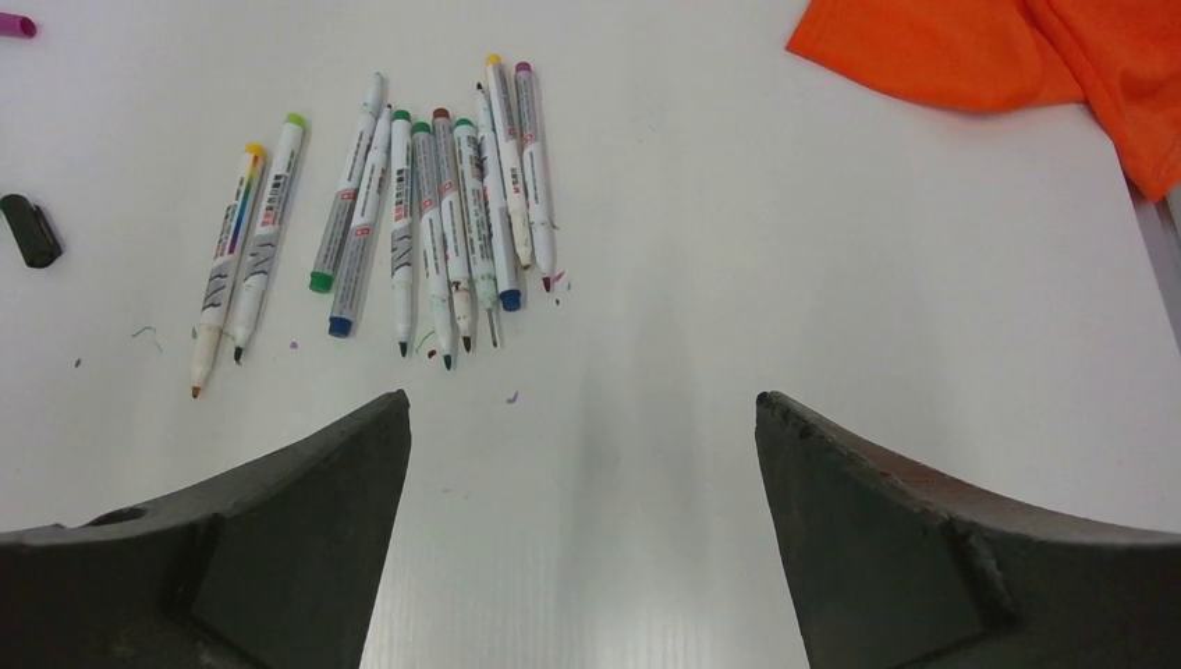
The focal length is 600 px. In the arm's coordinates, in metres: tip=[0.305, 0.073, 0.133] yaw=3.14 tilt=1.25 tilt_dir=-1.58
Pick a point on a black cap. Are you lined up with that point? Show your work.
Black cap: at (35, 236)
Where the gripper would land if lowered straight down: (580, 473)
Offset right in the image: about -0.266 m
Offset up in the image: about 0.110 m
Image right, in the arm's axes = (cos(yaw), sin(yaw)) = (cos(3.14), sin(3.14)) = (-1.000, 0.002)
Image up, in the arm's axes = (-sin(yaw), cos(yaw)) = (-0.002, -1.000)
Move = offset right * image right + offset up * image up = -0.266 * (-1.000, 0.002) + 0.110 * (-0.002, -1.000) = (0.266, -0.111) m
Goal = tip + move = (0.305, 0.073) + (0.266, -0.111) = (0.571, -0.038) m
Distance to move = sqrt(0.266^2 + (-0.111)^2) = 0.288 m
Lined up (within 0.02 m)? 0.288 >= 0.02, so no
